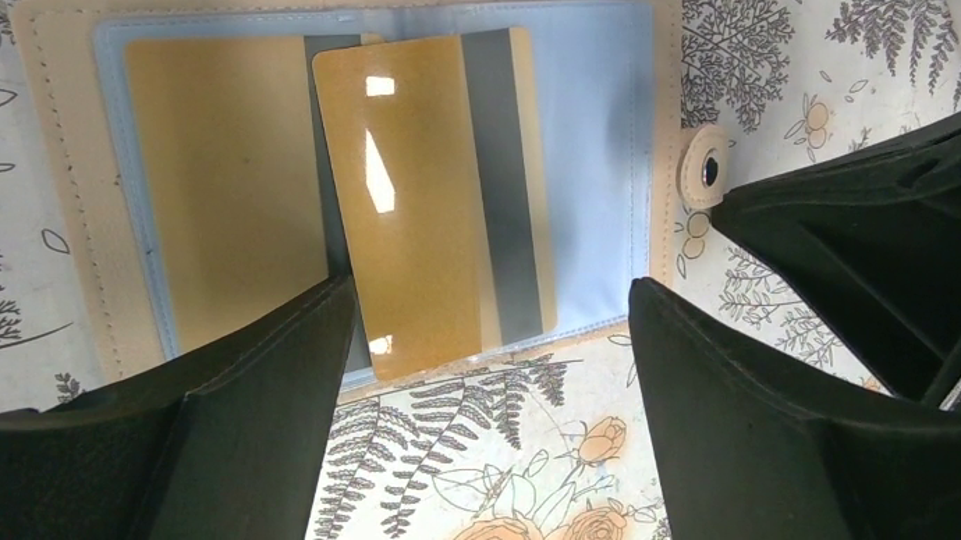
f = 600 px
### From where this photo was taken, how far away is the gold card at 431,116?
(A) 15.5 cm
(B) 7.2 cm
(A) 15.5 cm

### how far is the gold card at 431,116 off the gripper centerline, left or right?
Left by 1.6 cm.

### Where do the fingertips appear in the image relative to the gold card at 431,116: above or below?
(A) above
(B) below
(B) below

